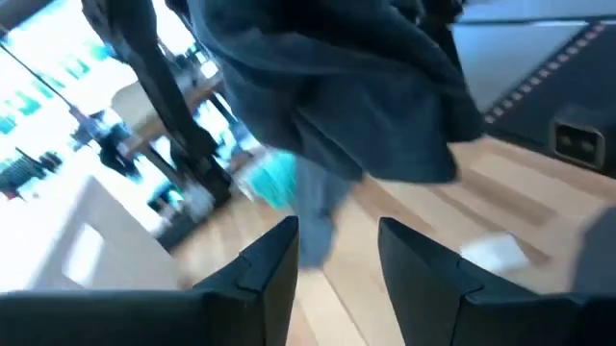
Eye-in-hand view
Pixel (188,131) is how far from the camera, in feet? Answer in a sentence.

I'd say 1.8 feet.

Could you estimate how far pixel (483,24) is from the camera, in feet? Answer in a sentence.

I'd say 7.1 feet.

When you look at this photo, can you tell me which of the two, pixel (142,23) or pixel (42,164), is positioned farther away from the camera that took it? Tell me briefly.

pixel (42,164)

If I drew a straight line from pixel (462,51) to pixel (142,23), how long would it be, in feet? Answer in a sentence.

It's about 7.1 feet.

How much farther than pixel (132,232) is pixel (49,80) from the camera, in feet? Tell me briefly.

Close to 9.2 feet.

